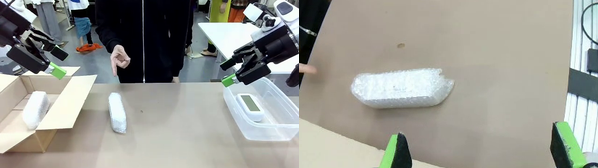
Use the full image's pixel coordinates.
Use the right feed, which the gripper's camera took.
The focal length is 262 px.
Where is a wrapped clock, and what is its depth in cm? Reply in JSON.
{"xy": [402, 89], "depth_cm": 44.2}
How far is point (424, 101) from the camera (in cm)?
47.1
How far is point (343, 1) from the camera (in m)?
0.62
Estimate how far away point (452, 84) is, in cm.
50.6
